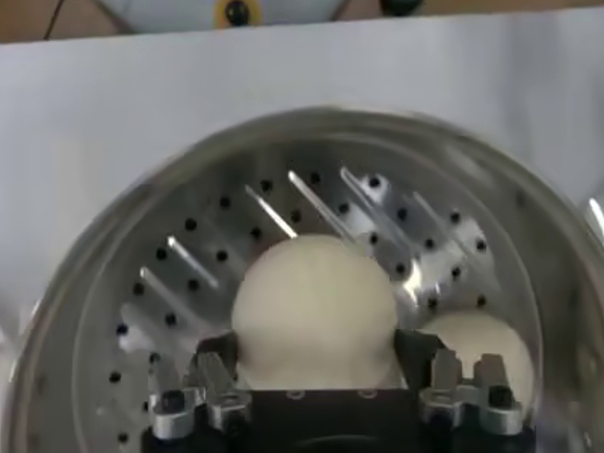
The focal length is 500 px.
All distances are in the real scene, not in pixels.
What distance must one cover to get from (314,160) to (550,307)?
0.535 feet

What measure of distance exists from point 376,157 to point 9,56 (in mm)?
308

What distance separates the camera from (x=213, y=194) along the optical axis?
273mm

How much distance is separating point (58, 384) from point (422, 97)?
14.25 inches

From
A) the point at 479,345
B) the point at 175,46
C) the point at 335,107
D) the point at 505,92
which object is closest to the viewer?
the point at 335,107

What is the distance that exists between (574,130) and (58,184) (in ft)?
1.527

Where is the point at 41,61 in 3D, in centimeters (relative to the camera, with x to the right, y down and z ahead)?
(-20.8, -13.2, 39.4)

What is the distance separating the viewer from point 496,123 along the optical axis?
1.500 ft

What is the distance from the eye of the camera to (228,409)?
146 millimetres

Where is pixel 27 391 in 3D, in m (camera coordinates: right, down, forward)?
(-0.115, 0.070, 0.206)

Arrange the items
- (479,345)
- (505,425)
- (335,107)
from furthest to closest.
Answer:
(479,345)
(335,107)
(505,425)

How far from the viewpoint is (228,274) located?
10.99 inches

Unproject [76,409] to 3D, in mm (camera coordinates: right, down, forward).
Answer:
(-123, 100, 268)

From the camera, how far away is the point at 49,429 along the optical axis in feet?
0.788

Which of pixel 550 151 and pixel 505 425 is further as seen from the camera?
pixel 550 151

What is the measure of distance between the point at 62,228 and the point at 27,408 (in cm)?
22.3

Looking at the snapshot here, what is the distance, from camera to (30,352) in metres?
0.201

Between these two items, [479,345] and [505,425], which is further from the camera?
[479,345]

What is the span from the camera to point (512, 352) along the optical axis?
274 mm

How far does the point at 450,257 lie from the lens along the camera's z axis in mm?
299

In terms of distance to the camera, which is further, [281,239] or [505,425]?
[281,239]

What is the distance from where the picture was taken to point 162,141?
0.413 m

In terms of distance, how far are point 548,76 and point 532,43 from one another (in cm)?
3.4
